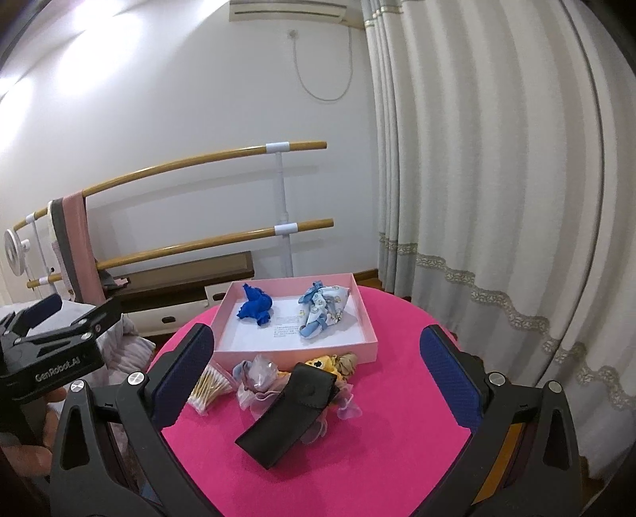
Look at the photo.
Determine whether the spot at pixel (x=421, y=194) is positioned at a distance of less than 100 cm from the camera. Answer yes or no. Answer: No
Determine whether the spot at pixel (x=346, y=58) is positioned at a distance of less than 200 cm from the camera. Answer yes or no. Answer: Yes
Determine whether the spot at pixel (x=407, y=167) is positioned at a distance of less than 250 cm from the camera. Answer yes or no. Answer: Yes
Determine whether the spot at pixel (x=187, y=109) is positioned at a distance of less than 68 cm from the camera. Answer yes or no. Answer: No
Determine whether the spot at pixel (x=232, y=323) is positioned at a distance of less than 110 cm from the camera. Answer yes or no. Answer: Yes
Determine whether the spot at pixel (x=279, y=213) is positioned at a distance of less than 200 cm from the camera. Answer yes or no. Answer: Yes
